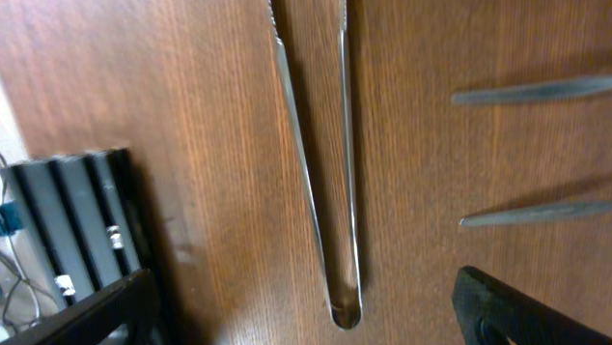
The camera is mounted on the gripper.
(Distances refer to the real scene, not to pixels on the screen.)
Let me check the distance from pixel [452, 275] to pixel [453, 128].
They're about 4.0 inches apart.
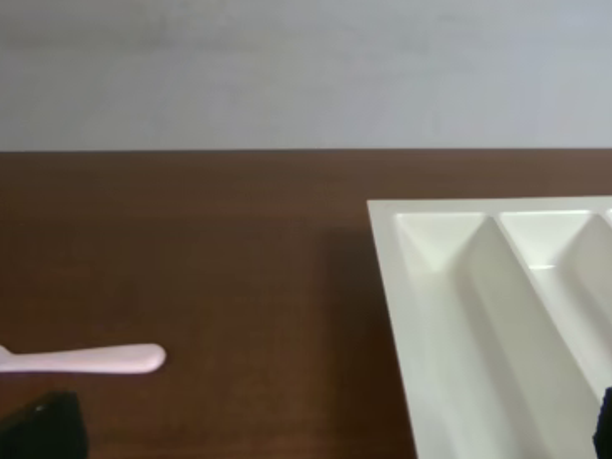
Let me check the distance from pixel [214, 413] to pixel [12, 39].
They're about 17.8 inches apart.
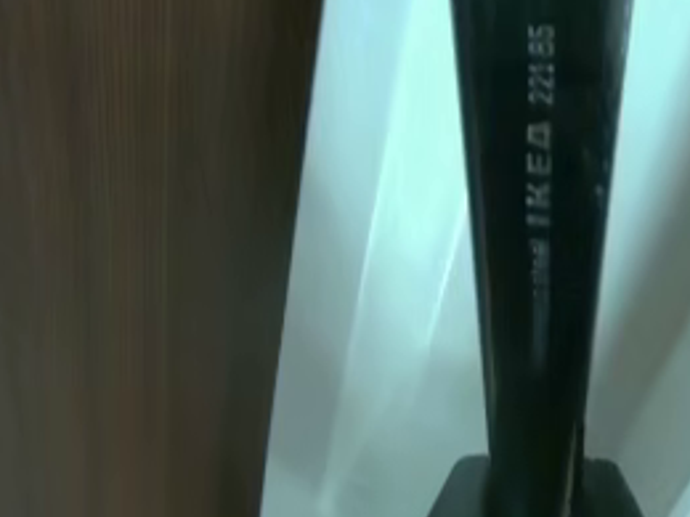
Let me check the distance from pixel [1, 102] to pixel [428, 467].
They're about 7.5 inches apart.
